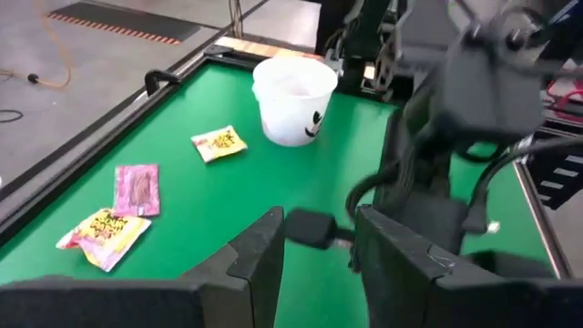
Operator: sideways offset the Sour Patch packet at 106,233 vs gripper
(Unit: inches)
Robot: left: 10 inches
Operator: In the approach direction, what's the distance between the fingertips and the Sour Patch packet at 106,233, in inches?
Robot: 9 inches
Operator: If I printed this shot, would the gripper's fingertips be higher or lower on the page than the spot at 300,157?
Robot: lower
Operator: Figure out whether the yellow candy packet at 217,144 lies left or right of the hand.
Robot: left
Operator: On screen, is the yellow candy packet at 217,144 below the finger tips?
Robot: no
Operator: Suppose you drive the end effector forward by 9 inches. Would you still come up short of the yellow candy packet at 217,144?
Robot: yes
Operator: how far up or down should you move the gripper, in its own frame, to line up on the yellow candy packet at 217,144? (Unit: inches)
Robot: down: 3 inches
